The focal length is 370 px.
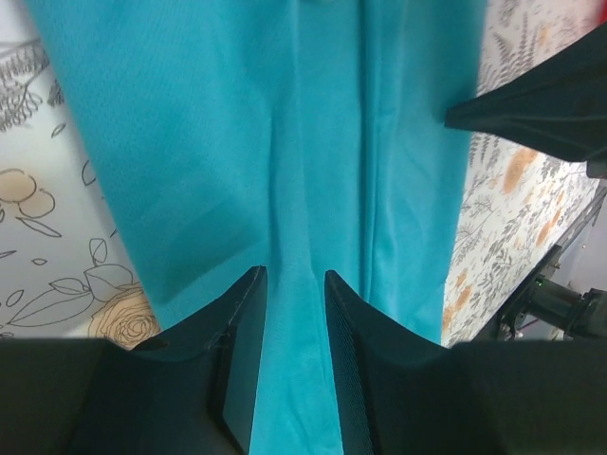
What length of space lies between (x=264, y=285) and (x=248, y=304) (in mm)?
33

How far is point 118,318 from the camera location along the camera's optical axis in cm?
14.7

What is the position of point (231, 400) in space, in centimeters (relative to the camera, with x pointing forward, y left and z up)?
(7.4, 1.3, -3.4)

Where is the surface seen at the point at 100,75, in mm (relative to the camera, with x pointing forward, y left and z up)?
(109, 58, 46)

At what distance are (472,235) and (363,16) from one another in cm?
25.6

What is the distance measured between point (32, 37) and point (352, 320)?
11.3cm

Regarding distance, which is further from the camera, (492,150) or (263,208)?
(492,150)

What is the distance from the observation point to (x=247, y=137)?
0.487 feet

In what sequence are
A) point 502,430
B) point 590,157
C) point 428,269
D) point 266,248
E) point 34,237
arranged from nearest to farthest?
point 502,430, point 34,237, point 266,248, point 590,157, point 428,269

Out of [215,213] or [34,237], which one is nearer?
[34,237]

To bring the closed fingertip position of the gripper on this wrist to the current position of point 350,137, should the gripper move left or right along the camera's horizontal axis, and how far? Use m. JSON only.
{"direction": "right", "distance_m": 0.029}

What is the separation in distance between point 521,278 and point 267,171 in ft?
1.697

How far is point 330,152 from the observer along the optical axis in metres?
0.182

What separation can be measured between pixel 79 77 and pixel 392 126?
0.149m

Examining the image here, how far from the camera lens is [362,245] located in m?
0.225

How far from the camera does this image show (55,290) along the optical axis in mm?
127

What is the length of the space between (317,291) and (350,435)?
0.136 metres

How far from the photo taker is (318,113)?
0.169m

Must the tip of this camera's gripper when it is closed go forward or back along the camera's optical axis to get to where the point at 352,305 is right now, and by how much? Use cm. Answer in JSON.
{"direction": "back", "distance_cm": 4.8}

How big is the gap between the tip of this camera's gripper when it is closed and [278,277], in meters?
0.036

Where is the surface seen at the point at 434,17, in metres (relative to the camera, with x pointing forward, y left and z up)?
(0.195, -0.073, 0.113)

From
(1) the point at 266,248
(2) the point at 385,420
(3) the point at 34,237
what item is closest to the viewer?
(2) the point at 385,420

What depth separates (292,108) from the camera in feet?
0.510

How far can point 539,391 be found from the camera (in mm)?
30

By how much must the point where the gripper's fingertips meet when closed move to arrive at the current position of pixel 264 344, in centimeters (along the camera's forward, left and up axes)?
(4.1, 1.5, -4.0)

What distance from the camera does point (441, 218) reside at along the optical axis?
278 millimetres

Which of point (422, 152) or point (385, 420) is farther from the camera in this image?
point (422, 152)
